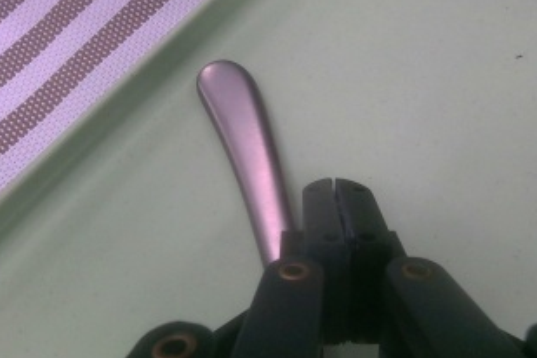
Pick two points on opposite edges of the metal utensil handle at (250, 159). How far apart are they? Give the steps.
True size ≈ 1.4 cm
Edge pixels: (233, 166), (275, 150)
Apparent size = √((275 - 233)² + (166 - 150)²) = 45 px
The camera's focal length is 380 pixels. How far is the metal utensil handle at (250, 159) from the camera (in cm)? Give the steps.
Depth = focal length · true size / apparent size = 380 · 1.4 / 45 = 11.8 cm
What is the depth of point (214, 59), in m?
0.13
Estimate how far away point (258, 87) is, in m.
0.13
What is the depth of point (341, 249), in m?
0.08
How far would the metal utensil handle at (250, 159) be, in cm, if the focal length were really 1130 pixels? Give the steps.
Depth = focal length · true size / apparent size = 1130 · 1.4 / 45 = 35.2 cm
